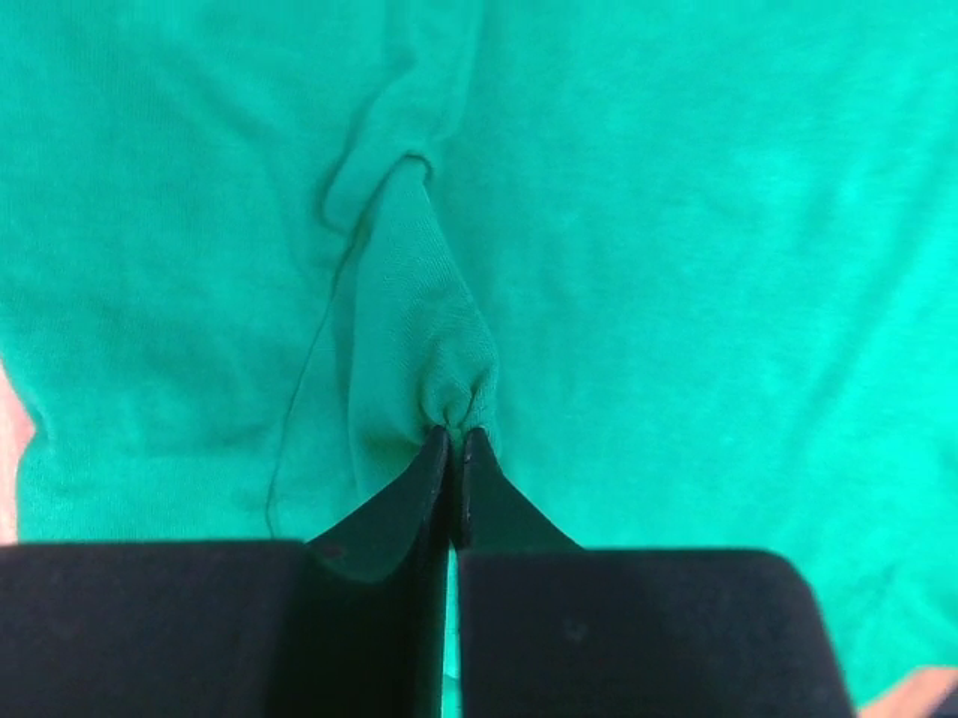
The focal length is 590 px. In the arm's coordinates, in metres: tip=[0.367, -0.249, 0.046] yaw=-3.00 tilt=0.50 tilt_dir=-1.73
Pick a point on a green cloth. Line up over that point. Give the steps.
Green cloth: pixel (633, 238)
Where the gripper would land: (455, 410)
Offset right in the image: about 0.053 m
Offset up in the image: about 0.042 m
Image right, in the arm's axes = (cos(yaw), sin(yaw)) = (cos(-3.00), sin(-3.00)) = (-0.990, -0.141)
Image up, in the arm's axes = (-sin(yaw), cos(yaw)) = (0.141, -0.990)
Move = offset right * image right + offset up * image up = 0.053 * (-0.990, -0.141) + 0.042 * (0.141, -0.990) = (-0.047, -0.049) m
Goal = tip + move = (0.367, -0.249) + (-0.047, -0.049) = (0.320, -0.298) m
Distance to move = sqrt((-0.047)^2 + (-0.049)^2) = 0.068 m
Lined up to begin with (within 0.02 m)? 0.068 >= 0.02, so no
